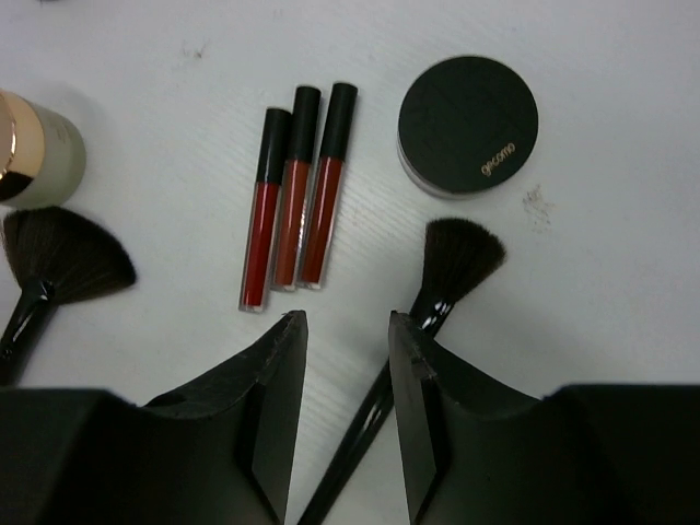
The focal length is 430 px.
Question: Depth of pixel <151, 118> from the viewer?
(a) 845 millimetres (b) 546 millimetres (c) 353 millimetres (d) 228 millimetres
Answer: d

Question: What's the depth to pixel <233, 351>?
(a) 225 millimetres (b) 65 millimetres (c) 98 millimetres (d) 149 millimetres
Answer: a

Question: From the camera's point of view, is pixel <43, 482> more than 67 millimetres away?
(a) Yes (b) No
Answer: b

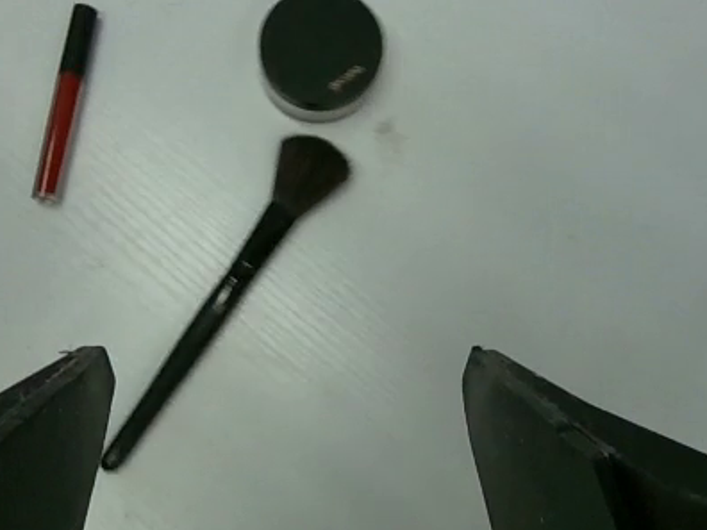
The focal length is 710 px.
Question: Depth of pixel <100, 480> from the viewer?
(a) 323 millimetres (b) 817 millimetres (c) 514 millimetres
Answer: a

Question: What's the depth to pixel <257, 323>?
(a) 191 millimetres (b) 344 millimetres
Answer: b

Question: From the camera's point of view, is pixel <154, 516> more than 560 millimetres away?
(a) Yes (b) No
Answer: b

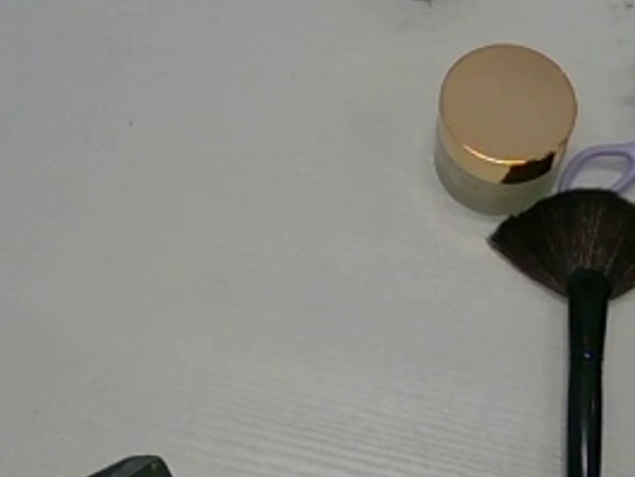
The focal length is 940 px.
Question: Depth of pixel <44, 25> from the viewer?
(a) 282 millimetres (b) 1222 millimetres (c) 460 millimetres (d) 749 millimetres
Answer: c

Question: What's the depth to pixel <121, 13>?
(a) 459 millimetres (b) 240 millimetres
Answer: a

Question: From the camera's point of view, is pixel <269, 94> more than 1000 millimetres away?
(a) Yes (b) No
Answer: b

